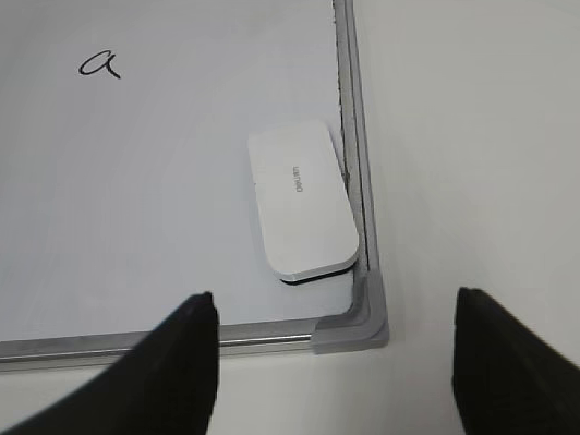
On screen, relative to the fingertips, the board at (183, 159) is higher.
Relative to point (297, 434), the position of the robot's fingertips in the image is higher.
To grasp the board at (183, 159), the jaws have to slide left.
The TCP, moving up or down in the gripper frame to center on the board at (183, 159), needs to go 65 millimeters down.
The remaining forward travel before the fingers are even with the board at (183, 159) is 318 millimeters.
